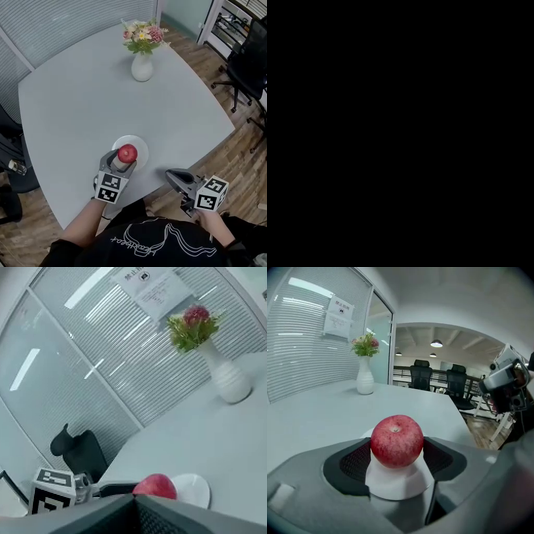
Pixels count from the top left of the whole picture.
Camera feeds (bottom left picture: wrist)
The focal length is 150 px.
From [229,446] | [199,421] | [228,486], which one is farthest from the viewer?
[199,421]

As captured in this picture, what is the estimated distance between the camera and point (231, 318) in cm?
86.2

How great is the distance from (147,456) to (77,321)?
1109 mm

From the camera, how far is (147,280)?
0.942m

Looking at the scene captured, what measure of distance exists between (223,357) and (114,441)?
1.042 metres

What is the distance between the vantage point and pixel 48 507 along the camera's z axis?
164 mm

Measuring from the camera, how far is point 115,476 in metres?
0.626

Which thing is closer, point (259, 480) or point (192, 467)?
point (259, 480)

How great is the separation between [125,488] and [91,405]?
40.54 inches

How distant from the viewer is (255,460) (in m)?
0.199

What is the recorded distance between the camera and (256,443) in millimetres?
228

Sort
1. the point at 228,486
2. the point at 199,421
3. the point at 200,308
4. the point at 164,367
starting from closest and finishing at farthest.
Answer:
the point at 228,486, the point at 200,308, the point at 199,421, the point at 164,367

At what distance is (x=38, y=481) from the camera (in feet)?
0.561

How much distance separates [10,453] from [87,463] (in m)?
1.412

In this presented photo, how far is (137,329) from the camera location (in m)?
1.032

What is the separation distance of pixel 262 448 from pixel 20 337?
184.4cm

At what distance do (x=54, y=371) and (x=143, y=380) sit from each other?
0.766m

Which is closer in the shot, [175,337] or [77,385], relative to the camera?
[175,337]

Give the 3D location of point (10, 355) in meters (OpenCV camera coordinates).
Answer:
(-1.265, -0.494, 1.380)

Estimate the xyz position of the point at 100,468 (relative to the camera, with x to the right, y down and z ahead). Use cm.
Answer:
(-24.8, 50.7, 108.0)

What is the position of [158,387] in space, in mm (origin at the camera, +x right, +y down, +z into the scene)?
(173, -91, 1068)

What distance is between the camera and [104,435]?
1.261 meters

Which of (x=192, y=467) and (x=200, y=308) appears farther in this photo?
(x=200, y=308)
